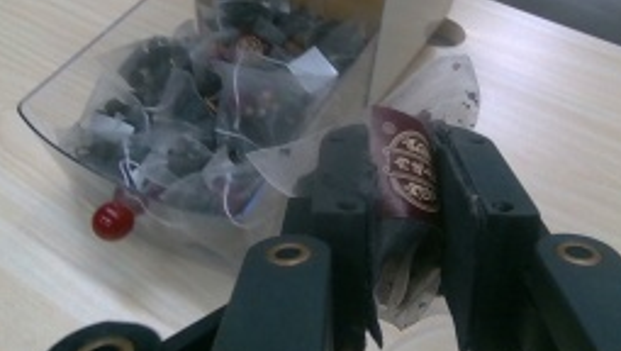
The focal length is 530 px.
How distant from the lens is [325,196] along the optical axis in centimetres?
8.3

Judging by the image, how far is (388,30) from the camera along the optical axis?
27.9cm

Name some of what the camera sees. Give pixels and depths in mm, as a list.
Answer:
- red knob (113, 218): 237 mm
- dark red label (410, 174): 97 mm

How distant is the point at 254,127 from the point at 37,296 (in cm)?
12.3

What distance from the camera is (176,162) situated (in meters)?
0.250

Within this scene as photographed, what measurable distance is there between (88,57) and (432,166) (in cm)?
21.8

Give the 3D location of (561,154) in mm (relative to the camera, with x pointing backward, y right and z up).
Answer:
(-335, 165, 13)

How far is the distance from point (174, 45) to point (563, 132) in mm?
258

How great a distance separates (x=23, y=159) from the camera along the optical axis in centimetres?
30.4

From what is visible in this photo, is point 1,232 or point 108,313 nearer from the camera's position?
point 108,313

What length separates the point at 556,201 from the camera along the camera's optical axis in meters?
0.308

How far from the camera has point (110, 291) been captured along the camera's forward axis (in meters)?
0.255

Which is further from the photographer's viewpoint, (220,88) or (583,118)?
(583,118)

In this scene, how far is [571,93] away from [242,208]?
285 mm

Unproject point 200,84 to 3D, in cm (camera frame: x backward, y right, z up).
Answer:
(-28.3, -5.8, 4.9)

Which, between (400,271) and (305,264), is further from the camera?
(400,271)

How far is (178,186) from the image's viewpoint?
229 mm

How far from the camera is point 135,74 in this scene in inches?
11.35
